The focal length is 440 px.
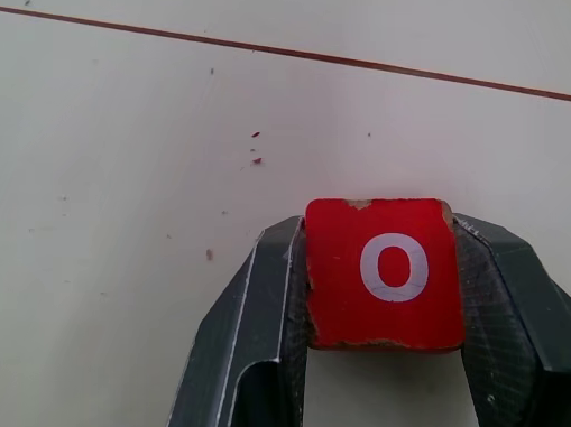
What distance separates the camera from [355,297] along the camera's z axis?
9.0 centimetres

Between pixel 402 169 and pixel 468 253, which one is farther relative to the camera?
pixel 402 169

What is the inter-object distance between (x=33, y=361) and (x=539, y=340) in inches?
4.03

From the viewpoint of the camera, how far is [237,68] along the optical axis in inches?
5.09

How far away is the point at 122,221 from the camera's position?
0.114 meters

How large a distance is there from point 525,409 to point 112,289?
8.8 cm

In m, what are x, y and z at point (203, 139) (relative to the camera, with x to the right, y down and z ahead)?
(-0.022, -0.020, 0.121)

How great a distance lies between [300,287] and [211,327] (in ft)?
0.061

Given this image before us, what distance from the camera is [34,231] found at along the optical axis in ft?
0.375

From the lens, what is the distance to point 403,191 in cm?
10.6

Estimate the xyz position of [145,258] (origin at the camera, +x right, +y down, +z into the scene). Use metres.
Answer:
(-0.034, 0.011, 0.109)

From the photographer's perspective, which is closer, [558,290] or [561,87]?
[558,290]

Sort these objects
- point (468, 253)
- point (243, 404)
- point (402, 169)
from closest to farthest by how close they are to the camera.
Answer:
point (243, 404) < point (468, 253) < point (402, 169)

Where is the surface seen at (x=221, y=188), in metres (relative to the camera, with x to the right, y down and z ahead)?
(-0.016, -0.006, 0.114)

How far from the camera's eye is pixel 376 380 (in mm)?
89

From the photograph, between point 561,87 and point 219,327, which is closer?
point 219,327

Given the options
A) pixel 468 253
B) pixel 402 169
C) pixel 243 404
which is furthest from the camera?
pixel 402 169

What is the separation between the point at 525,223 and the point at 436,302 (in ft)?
0.107

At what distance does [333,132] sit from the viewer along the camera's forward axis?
117 millimetres

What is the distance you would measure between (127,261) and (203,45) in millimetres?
69

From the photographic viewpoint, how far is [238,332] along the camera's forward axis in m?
0.066

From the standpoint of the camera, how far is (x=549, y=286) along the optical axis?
0.067 meters

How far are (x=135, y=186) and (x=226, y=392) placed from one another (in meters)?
0.073
